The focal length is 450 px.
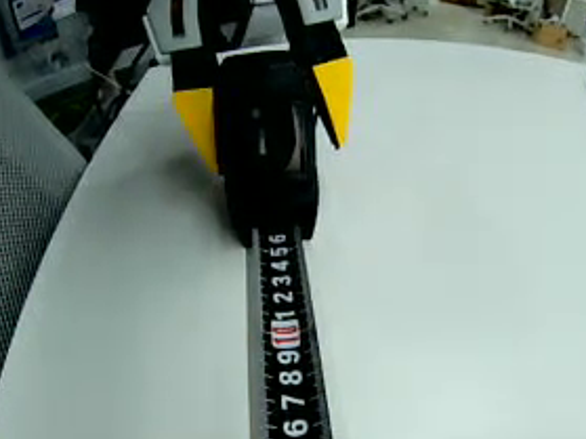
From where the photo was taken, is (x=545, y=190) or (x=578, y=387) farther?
(x=545, y=190)

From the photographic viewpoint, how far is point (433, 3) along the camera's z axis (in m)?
4.202

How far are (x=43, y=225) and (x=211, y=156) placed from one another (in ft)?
0.468

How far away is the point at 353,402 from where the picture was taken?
0.145 metres

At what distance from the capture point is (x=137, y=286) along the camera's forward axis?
20.2 centimetres

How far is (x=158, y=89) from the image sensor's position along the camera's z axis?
49.5 centimetres

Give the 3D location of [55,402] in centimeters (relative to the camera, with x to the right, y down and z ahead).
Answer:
(-10.1, 6.9, 15.6)

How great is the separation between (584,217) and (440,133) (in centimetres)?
11.1

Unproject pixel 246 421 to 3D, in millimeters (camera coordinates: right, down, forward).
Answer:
(-17, 69, 143)

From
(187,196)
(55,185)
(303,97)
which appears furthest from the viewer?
(55,185)

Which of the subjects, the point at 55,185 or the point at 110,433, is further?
the point at 55,185

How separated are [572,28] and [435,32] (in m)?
1.558

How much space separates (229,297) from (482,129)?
0.711 feet

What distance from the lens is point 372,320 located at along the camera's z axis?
17.3 cm

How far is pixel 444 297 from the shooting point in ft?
0.587

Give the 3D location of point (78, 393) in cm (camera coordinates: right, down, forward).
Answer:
(-9.0, 6.6, 15.9)

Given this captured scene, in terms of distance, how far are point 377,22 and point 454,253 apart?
12.297 ft

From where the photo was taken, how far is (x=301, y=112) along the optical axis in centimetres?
21.6

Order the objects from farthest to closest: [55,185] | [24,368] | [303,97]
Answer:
[55,185], [303,97], [24,368]

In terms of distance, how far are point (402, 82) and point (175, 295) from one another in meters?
0.283

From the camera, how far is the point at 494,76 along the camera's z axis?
0.389 meters

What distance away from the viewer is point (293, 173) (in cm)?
21.7
